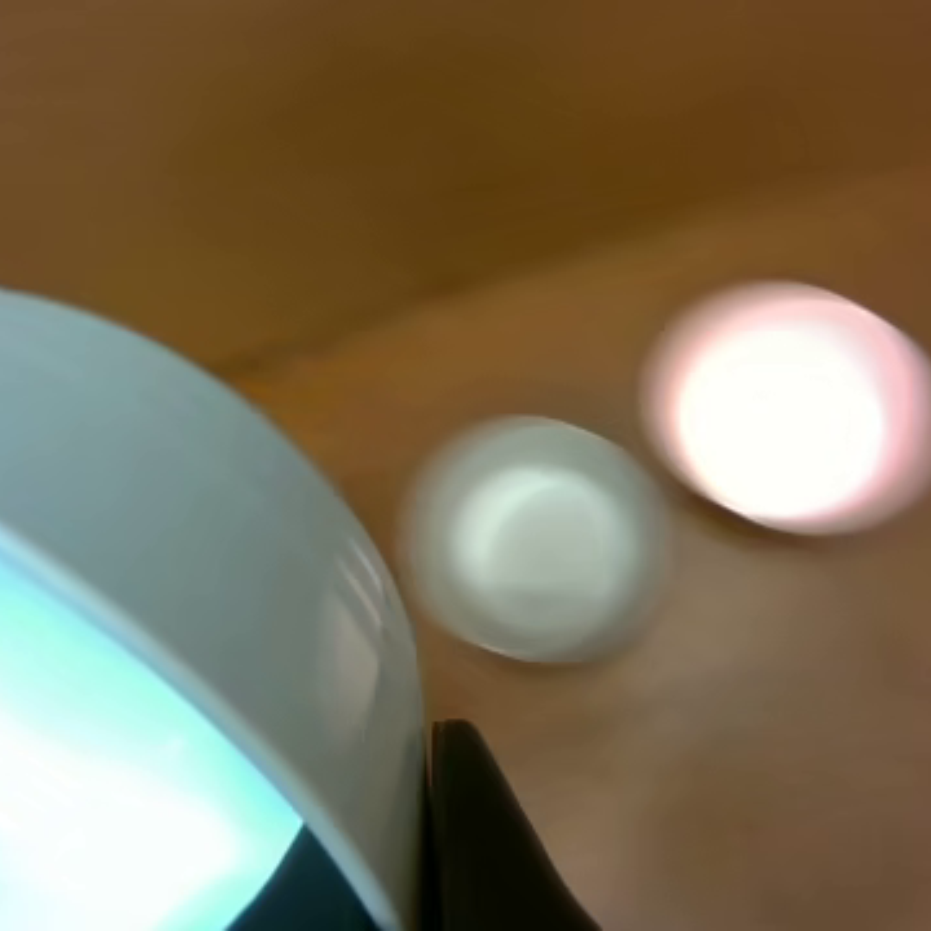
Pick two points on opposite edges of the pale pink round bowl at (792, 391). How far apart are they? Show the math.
Physical size ≈ 13.1 cm
Edge pixels: (743, 515), (849, 303)
Size in pixels = √((849 - 743)² + (515 - 303)²) = 237 px
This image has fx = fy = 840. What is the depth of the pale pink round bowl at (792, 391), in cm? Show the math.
Distance from the camera = focal length × physical size / size in pixels = 840 × 13.1 / 237 = 46.4 cm
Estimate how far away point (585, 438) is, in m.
0.471
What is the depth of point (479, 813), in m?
0.070
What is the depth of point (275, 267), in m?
0.472
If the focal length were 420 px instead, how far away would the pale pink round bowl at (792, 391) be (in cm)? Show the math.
Distance from the camera = focal length × physical size / size in pixels = 420 × 13.1 / 237 = 23.2 cm
